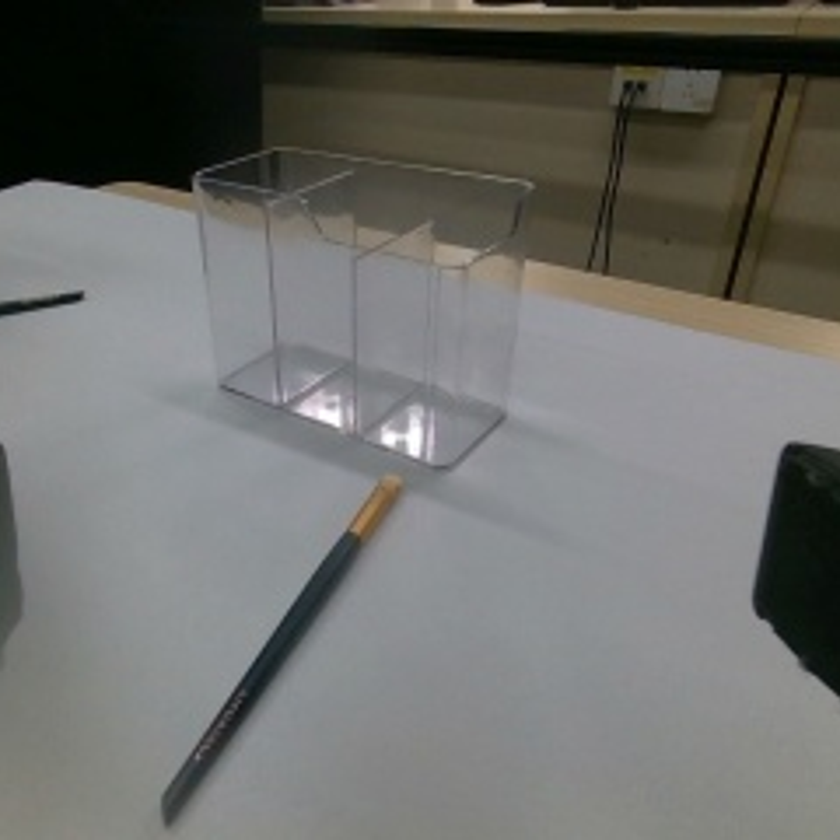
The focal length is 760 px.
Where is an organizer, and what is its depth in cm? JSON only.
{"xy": [362, 253], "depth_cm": 27.4}
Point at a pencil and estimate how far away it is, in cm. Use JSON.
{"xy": [327, 575], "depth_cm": 24.6}
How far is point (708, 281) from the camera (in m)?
1.444
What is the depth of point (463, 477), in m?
0.297
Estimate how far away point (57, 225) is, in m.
0.591
